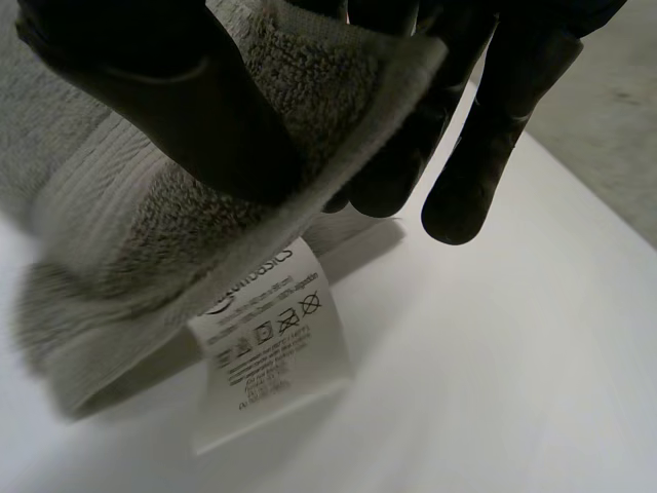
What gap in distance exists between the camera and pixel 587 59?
51.8 cm

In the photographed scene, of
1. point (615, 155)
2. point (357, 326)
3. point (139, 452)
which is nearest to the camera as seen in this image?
point (139, 452)

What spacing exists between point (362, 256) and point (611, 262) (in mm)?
345

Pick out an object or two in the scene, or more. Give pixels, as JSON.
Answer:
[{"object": "white care label", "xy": [269, 344]}]

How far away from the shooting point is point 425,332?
25.8 cm

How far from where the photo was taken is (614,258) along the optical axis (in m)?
0.463

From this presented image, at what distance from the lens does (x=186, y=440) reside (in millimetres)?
171

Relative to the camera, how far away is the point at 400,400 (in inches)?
8.74

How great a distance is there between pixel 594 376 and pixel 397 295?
182 mm

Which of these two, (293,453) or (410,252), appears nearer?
(293,453)

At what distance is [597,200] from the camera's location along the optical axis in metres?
0.556

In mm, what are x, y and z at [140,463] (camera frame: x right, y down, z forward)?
(-74, 89, 161)

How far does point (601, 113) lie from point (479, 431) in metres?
0.496

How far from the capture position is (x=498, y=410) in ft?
0.812

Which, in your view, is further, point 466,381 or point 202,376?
point 466,381

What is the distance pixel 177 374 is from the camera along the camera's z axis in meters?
0.181

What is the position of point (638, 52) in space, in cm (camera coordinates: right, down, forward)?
(38.1, -23.1, 48.7)

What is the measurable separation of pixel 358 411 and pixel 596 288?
1.048 ft
